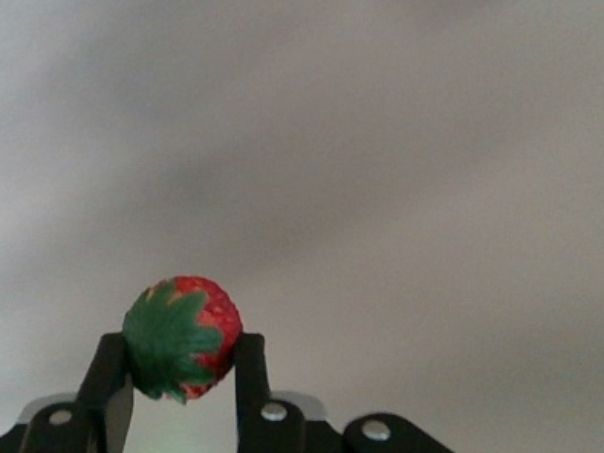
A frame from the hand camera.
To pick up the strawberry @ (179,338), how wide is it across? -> about 30 mm
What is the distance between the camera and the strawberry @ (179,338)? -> about 145 mm
